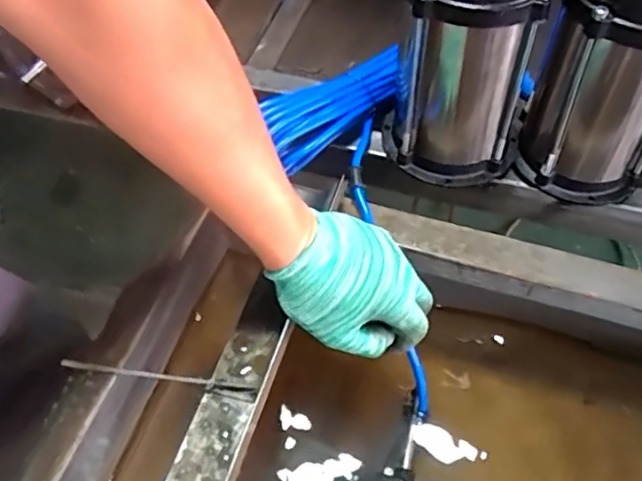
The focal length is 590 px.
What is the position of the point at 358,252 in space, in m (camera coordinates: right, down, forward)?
(0.030, 0.008, 0.449)

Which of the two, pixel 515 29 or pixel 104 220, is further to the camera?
pixel 104 220

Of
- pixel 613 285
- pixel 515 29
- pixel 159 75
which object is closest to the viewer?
pixel 159 75

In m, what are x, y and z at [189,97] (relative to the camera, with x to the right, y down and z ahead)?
(-0.071, -0.079, 0.327)

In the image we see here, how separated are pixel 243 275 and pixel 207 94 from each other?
0.336 m

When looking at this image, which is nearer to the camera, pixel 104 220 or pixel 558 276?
pixel 558 276

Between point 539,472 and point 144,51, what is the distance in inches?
21.13

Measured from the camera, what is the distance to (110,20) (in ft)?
0.946

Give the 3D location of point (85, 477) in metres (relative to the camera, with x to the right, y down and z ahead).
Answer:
(-0.174, 0.176, 0.487)

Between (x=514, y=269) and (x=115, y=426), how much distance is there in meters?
0.359

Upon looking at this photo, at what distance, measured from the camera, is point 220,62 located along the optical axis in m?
0.335

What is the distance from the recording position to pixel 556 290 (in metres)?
0.524

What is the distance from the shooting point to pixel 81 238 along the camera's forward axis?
1.567 m

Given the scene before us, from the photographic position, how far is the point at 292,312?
0.451 m

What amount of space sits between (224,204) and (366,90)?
262 millimetres

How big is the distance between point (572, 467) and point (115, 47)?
0.566 m

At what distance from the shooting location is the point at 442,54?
1.545 ft

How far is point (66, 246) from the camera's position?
156.4cm

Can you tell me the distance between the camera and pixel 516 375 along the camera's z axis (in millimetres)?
623

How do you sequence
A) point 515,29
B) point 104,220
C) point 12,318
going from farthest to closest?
point 104,220
point 12,318
point 515,29

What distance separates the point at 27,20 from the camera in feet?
0.961

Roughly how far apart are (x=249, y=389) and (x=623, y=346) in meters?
0.359

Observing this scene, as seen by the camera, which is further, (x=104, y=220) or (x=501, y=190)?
(x=104, y=220)
